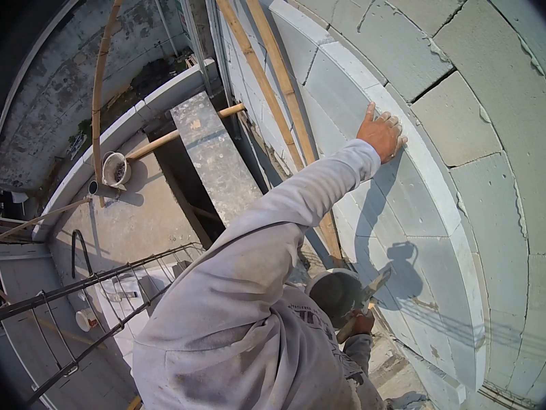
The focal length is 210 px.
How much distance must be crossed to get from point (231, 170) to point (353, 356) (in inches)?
47.19

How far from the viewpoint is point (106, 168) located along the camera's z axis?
126.6 centimetres

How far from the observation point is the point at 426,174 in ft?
1.323

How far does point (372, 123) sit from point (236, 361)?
43.9 cm

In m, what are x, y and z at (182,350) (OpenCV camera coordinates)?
(-0.059, 0.092, 0.102)

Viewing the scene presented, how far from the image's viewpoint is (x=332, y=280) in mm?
930

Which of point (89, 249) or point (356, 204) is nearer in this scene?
point (356, 204)

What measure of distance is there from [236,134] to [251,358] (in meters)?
2.445

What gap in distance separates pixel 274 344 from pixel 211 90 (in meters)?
1.915

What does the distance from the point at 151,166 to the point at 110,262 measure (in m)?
0.928

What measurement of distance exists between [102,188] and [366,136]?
64.50 inches

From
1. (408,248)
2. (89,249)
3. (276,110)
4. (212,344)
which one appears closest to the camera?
(212,344)

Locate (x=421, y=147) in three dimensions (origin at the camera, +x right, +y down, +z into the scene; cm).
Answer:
(36.7, -14.6, 41.1)

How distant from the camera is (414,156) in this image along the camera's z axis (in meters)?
0.407

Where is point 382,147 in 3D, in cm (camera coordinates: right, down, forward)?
(20.9, -11.2, 35.4)

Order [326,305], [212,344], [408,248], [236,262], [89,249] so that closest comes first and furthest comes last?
[212,344] < [236,262] < [408,248] < [326,305] < [89,249]

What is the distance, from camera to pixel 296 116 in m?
0.699

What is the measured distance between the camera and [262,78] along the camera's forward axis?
0.654m

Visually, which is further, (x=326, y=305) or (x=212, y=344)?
(x=326, y=305)

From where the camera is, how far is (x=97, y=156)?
1.003m

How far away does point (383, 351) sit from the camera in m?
1.635

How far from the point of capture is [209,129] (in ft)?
4.440
